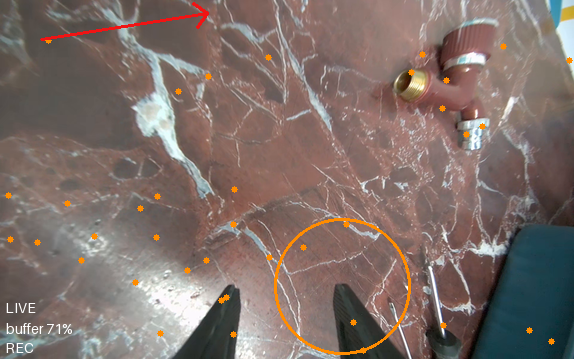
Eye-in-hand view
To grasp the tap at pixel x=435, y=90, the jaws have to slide right.
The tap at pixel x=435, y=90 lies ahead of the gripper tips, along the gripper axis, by 12 cm.
